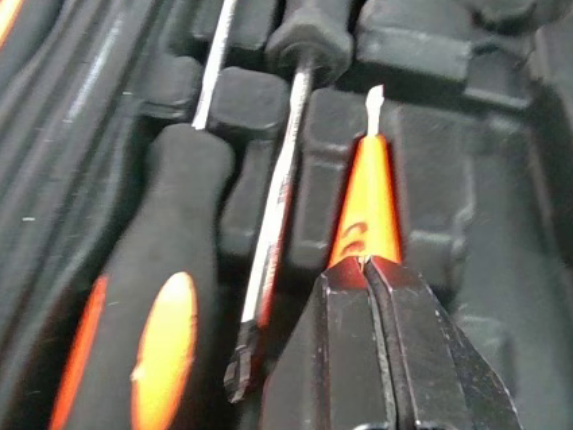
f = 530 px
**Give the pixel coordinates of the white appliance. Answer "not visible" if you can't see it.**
not visible

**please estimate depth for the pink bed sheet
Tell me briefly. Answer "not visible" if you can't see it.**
not visible

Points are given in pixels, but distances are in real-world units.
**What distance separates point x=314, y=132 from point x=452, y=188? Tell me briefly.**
0.035 m or so.

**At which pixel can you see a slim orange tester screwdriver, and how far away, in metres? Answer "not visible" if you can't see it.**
x=364, y=200, 0.119 m

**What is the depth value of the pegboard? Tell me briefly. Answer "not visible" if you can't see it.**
not visible

